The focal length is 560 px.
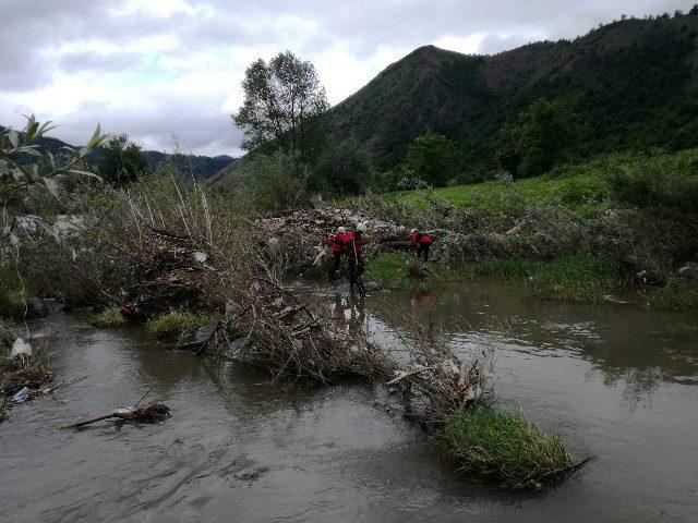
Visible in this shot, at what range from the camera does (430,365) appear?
7.08 m

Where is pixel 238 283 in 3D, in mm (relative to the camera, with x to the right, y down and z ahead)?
(-1802, 364, 9039)

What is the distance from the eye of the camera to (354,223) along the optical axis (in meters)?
21.1

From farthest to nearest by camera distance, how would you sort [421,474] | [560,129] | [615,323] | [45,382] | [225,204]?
1. [560,129]
2. [225,204]
3. [615,323]
4. [45,382]
5. [421,474]

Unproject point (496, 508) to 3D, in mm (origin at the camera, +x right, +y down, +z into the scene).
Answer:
(1373, 2296, 5160)

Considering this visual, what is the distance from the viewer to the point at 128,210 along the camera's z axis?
42.5 feet

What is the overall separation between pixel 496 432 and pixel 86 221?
11.9 m

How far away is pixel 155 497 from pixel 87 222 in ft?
33.4

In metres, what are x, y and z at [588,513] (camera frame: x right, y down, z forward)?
(2.16, 2.28, 5.01)

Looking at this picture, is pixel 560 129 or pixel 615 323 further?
pixel 560 129

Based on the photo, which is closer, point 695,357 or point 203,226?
point 695,357

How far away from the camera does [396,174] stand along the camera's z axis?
59.9 metres

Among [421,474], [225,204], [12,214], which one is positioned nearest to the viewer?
[12,214]

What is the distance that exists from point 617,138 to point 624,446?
64800 mm

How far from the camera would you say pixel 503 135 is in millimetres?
68250

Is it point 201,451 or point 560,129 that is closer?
point 201,451

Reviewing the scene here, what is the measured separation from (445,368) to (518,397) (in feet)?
5.08

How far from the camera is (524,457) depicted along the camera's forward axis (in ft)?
17.8

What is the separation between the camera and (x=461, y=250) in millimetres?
18047

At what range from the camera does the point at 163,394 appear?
8281 millimetres

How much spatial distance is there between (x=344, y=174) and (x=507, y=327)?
87.6 ft

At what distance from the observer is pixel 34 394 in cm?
830

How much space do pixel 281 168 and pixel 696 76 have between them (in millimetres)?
66468
